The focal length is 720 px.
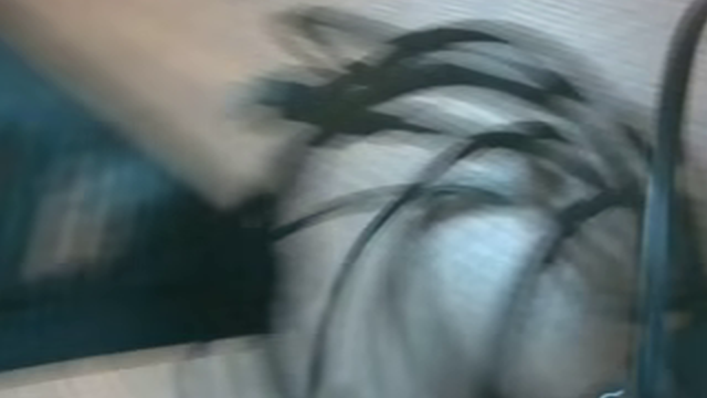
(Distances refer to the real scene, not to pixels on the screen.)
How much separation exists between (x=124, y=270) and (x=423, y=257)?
0.441 feet

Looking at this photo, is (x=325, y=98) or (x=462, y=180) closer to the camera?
(x=462, y=180)

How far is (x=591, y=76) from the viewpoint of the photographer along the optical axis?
8.39 inches

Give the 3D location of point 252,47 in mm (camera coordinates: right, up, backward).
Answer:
(-44, 66, -320)

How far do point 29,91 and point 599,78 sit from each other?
0.535ft

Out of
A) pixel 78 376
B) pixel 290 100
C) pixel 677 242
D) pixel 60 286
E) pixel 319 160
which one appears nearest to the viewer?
pixel 60 286

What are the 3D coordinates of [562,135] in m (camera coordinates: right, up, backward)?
(0.062, 0.018, -0.213)

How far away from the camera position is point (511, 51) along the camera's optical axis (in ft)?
0.768

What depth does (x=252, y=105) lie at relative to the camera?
0.307m

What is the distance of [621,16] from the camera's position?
214 mm

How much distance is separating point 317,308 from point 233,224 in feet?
0.465

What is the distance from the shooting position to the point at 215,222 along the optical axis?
0.110 m

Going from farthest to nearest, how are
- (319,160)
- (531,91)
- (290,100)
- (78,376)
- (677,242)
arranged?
(78,376), (290,100), (319,160), (531,91), (677,242)

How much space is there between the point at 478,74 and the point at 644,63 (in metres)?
0.054

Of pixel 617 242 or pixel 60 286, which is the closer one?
pixel 60 286

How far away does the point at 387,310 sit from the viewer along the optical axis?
23.0cm

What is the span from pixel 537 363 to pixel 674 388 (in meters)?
0.036

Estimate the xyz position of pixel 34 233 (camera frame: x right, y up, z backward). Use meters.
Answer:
(-0.046, -0.005, -0.104)

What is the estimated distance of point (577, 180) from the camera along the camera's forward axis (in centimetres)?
20.5

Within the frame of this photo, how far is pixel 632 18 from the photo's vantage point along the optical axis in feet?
0.694

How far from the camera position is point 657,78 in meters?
0.200

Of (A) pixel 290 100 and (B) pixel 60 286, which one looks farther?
(A) pixel 290 100

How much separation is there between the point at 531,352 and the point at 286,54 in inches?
6.64
